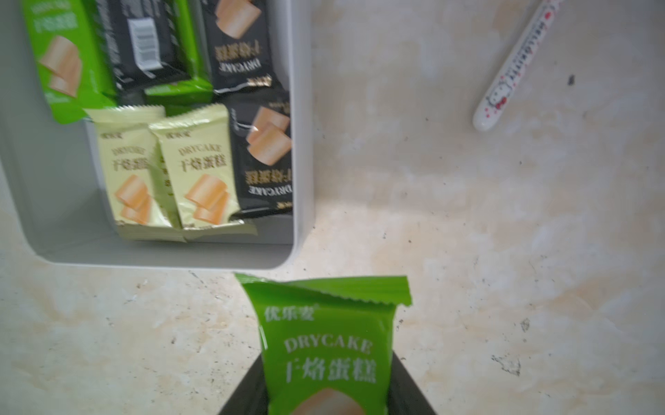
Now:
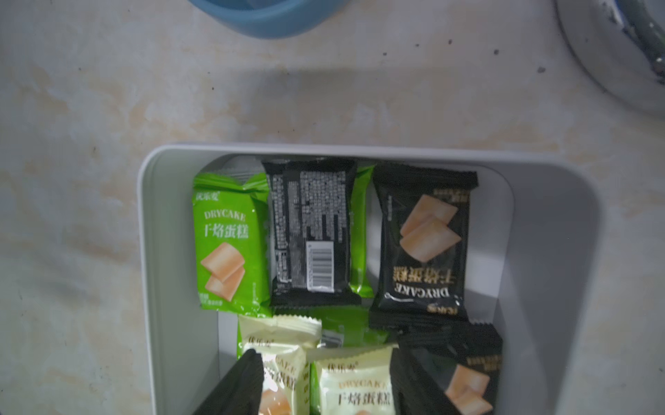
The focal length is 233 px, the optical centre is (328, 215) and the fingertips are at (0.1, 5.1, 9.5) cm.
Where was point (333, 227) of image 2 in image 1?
[150, 3]
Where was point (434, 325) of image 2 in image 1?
[252, 91]
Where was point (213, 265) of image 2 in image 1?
[52, 63]
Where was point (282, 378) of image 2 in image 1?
[136, 164]
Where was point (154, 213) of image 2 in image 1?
out of view
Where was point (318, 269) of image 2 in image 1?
[143, 45]
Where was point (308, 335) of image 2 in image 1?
[153, 120]
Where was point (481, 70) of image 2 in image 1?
out of view
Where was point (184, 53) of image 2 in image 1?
out of view
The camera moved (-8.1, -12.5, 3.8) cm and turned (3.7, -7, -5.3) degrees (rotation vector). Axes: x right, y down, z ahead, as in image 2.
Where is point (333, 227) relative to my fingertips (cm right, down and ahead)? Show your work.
In image 1: (150, 3)
Lens distortion: small
With the camera's turn undone = (150, 3) rotated by (-3.7, 7, 5.3) degrees = (216, 31)
Disparity in y = 31 - 227 = -196 px
Pixels from centre = 31 - 215 = -184 px
Depth = (focal length * move down - pixels from centre * move ahead) / disparity = (233 * (-12.5) - (-184) * 3.8) / (-196) = (-2912.5 - (-699.2)) / (-196) = -2213.3 / (-196) = 11.3 cm
Right of the camera = (x - centre x) * depth / focal length = (333 - 328) * 11.3 / 233 = 0.2 cm
Down from the camera = (y - centre y) * depth / focal length = (227 - 215) * 11.3 / 233 = 0.6 cm
Offset = (right, down, depth) - fingertips = (0.2, 0.6, 11.3) - (0.1, 5.1, 9.5) = (0.1, -4.5, 1.8) cm
Is that point where the fingertips would close? no
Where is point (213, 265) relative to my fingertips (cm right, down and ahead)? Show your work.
In image 1: (52, 63)
Lens distortion: small
With the camera's turn undone = (52, 63) rotated by (-3.7, 7, 5.3) degrees = (132, 80)
Disparity in y = 80 - 265 = -185 px
Pixels from centre = 80 - 215 = -135 px
Depth = (focal length * move down - pixels from centre * move ahead) / disparity = (233 * (-12.5) - (-135) * 3.8) / (-185) = (-2912.5 - (-513)) / (-185) = -2399.5 / (-185) = 13.0 cm
Right of the camera ≈ -6.4 cm
Down from the camera ≈ 2.6 cm
Offset = (right, down, depth) - fingertips = (-6.4, 2.6, 13.0) - (0.1, 5.1, 9.5) = (-6.5, -2.5, 3.5) cm
Is that point where the fingertips would close? no
